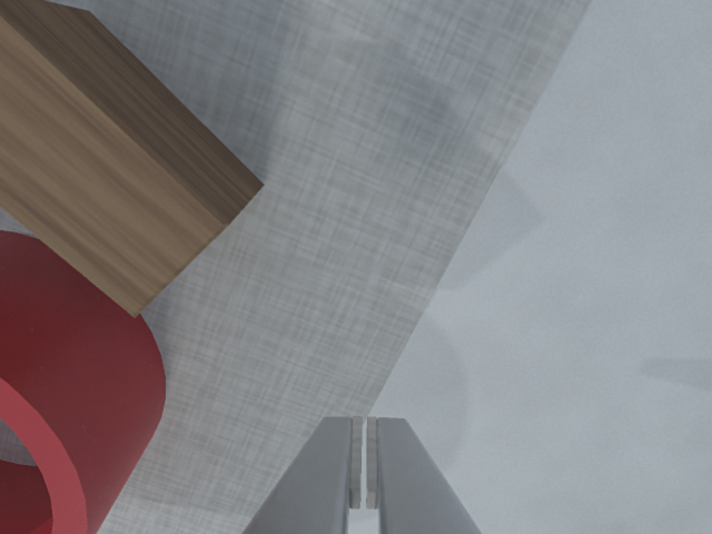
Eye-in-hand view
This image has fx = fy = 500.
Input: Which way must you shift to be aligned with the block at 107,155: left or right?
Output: Left.
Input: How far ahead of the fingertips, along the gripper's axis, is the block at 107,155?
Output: 0.6 centimetres.
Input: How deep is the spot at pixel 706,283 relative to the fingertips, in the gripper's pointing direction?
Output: 4.6 centimetres.
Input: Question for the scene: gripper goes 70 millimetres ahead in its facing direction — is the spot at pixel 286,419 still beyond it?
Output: No.
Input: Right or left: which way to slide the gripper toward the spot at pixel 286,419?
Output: Left.
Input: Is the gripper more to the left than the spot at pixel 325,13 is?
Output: No.
